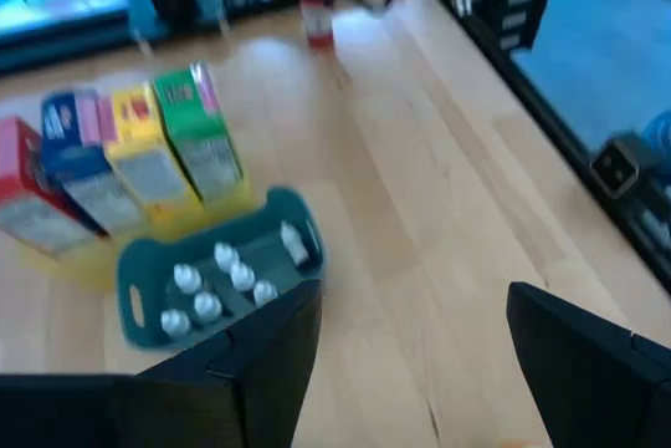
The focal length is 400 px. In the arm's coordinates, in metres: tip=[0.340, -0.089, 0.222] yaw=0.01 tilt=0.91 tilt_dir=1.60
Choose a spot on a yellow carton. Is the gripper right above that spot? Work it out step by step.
Yellow carton: at (139, 154)
Where the gripper would land: (401, 415)
Offset right in the image ≈ -0.182 m
Offset up in the image ≈ 0.155 m
Image right, in the arm's axes = (cos(yaw), sin(yaw)) = (cos(0.01), sin(0.01)) = (1.000, 0.010)
Image up, in the arm's axes = (-sin(yaw), cos(yaw)) = (-0.010, 1.000)
Move = offset right × image right + offset up × image up = -0.182 × (1.000, 0.010) + 0.155 × (-0.010, 1.000) = (-0.184, 0.153) m
Goal = tip + move = (0.340, -0.089) + (-0.184, 0.153) = (0.156, 0.064) m
Distance to move = √((-0.184)² + 0.153²) = 0.239 m
Lined up (within 0.02 m)? 0.239 ≥ 0.02, so no
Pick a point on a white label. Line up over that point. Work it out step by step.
White label: at (97, 192)
Where the gripper would land: (401, 415)
Offset right in the image ≈ -0.224 m
Offset up in the image ≈ 0.140 m
Image right, in the arm's axes = (cos(yaw), sin(yaw)) = (cos(0.01), sin(0.01)) = (1.000, 0.010)
Image up, in the arm's axes = (-sin(yaw), cos(yaw)) = (-0.010, 1.000)
Move = offset right × image right + offset up × image up = -0.224 × (1.000, 0.010) + 0.140 × (-0.010, 1.000) = (-0.225, 0.138) m
Goal = tip + move = (0.340, -0.089) + (-0.225, 0.138) = (0.115, 0.049) m
Distance to move = √((-0.225)² + 0.138²) = 0.264 m
Lined up to begin with (within 0.02 m)? 0.264 ≥ 0.02, so no
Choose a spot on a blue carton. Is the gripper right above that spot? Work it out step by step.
Blue carton: at (78, 169)
Where the gripper would land: (401, 415)
Offset right in the image ≈ -0.224 m
Offset up in the image ≈ 0.143 m
Image right, in the arm's axes = (cos(yaw), sin(yaw)) = (cos(0.01), sin(0.01)) = (1.000, 0.010)
Image up, in the arm's axes = (-sin(yaw), cos(yaw)) = (-0.010, 1.000)
Move = offset right × image right + offset up × image up = -0.224 × (1.000, 0.010) + 0.143 × (-0.010, 1.000) = (-0.225, 0.141) m
Goal = tip + move = (0.340, -0.089) + (-0.225, 0.141) = (0.115, 0.052) m
Distance to move = √((-0.225)² + 0.141²) = 0.266 m
Lined up (within 0.02 m)? 0.266 ≥ 0.02, so no
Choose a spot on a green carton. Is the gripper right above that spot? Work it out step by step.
Green carton: at (196, 132)
Where the gripper would land: (401, 415)
Offset right in the image ≈ -0.145 m
Offset up in the image ≈ 0.174 m
Image right, in the arm's axes = (cos(yaw), sin(yaw)) = (cos(0.01), sin(0.01)) = (1.000, 0.010)
Image up, in the arm's axes = (-sin(yaw), cos(yaw)) = (-0.010, 1.000)
Move = offset right × image right + offset up × image up = -0.145 × (1.000, 0.010) + 0.174 × (-0.010, 1.000) = (-0.147, 0.173) m
Goal = tip + move = (0.340, -0.089) + (-0.147, 0.173) = (0.193, 0.084) m
Distance to move = √((-0.147)² + 0.173²) = 0.227 m
Lined up (within 0.02 m)? 0.227 ≥ 0.02, so no
